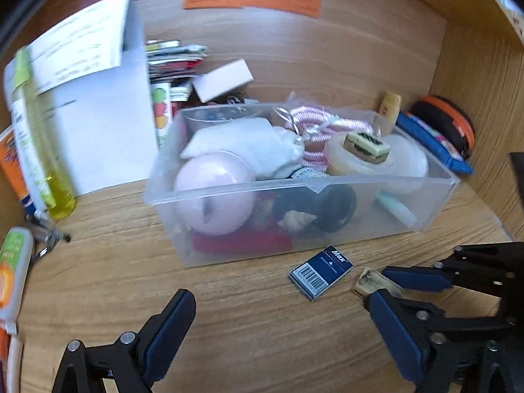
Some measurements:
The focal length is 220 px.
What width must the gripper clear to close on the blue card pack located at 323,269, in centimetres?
2.7 cm

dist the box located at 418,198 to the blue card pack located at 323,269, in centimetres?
10.5 cm

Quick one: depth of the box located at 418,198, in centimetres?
16.8 cm

